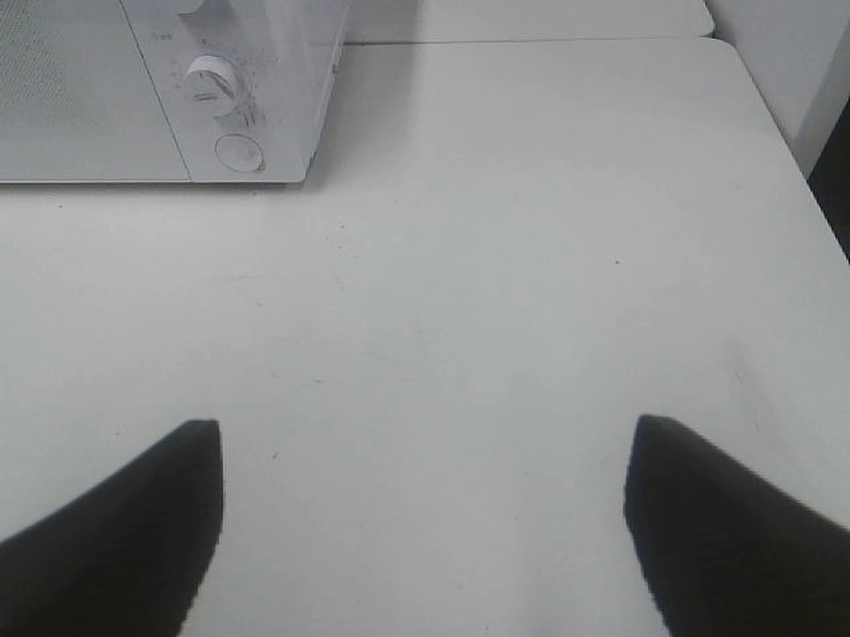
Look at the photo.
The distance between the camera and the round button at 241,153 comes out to 20 inches.
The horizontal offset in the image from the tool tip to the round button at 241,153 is 5 inches to the left.
